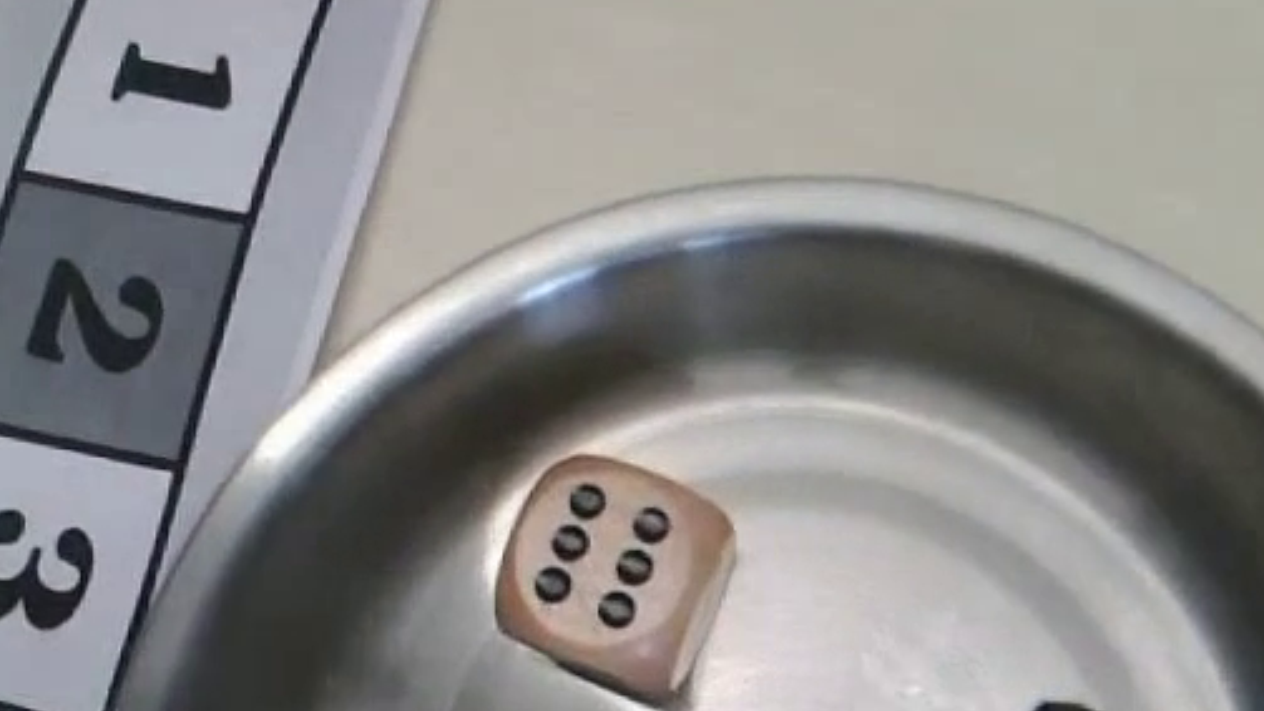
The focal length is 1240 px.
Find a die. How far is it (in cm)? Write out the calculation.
Pixel: (616, 559)
Endpoints: (574, 670), (653, 474)
Size in pixels = √((653 - 574)² + (670 - 474)²) = 211 px
True size ≈ 3.1 cm
Depth = focal length × true size / size in pixels = 1240 × 3.1 / 211 = 18.2 cm
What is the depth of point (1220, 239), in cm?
20.8
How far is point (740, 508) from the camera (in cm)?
20.4
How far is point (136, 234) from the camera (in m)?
0.218
